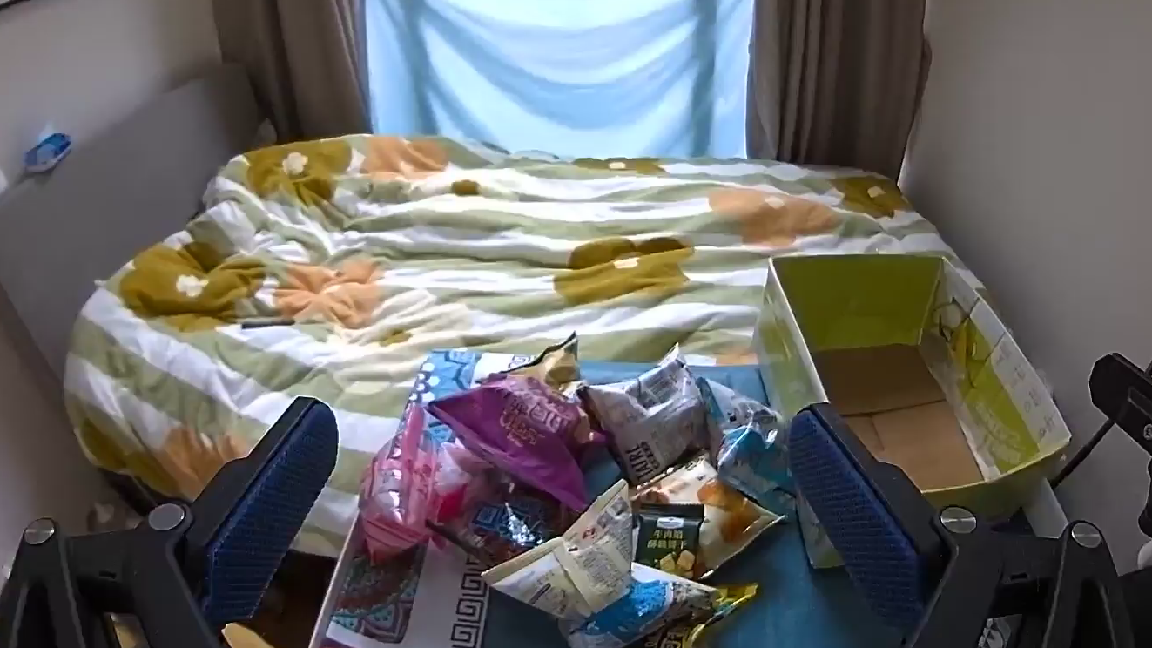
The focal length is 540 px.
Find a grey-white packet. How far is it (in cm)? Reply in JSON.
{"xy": [648, 415], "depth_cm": 45.8}
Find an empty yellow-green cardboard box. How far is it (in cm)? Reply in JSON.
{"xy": [906, 381], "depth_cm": 54.0}
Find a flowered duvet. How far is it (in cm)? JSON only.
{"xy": [480, 250], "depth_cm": 113.4}
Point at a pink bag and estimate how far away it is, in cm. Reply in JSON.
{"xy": [405, 489], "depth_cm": 37.7}
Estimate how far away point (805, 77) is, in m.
1.36
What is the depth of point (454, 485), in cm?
40.2
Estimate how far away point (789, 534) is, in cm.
40.0
